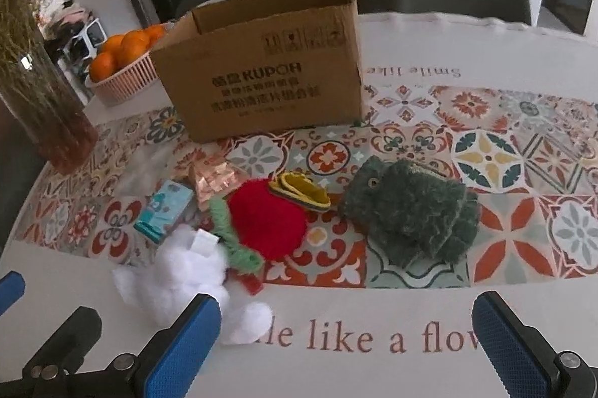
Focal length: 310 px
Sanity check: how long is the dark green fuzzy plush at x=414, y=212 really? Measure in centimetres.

12.5

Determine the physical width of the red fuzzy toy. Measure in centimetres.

5.3

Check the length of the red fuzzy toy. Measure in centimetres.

7.6

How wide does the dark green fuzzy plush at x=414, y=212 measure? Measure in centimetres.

8.8

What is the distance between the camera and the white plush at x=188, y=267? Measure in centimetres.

21.0

